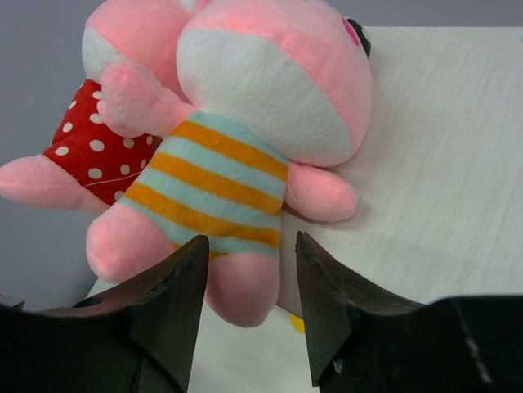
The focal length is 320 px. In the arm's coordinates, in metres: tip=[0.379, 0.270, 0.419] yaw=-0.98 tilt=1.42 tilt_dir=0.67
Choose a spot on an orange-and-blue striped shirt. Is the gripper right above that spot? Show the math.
Orange-and-blue striped shirt: at (213, 180)
Going straight down, the gripper lands at: (251, 240)
Gap right in the image: about -0.006 m
Gap up in the image: about 0.020 m
Image right, in the arm's axes = (cos(yaw), sin(yaw)) = (cos(-0.98), sin(-0.98)) = (0.557, -0.830)
Image up, in the arm's axes = (-sin(yaw), cos(yaw)) = (0.830, 0.557)
Move = gap right * image right + gap up * image up = -0.006 * (0.557, -0.830) + 0.020 * (0.830, 0.557) = (0.013, 0.016) m
Goal = tip + move = (0.379, 0.270) + (0.013, 0.016) = (0.392, 0.286) m
Length of the move = sqrt(0.013^2 + 0.016^2) = 0.021 m
Lined up (within 0.02 m)? 0.021 >= 0.02, so no
